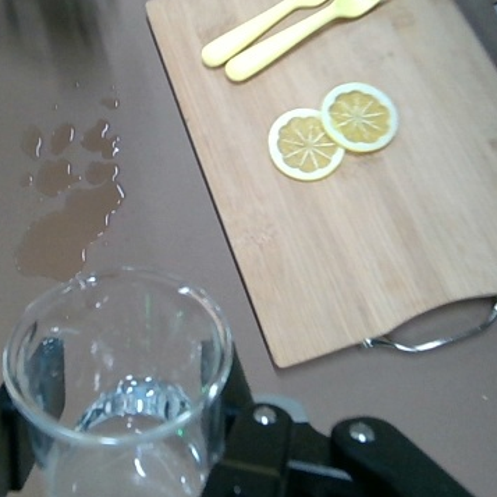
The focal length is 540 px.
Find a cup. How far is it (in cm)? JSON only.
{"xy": [117, 358], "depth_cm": 21.0}
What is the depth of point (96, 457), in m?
0.155
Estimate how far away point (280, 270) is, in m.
0.389
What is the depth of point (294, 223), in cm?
39.8
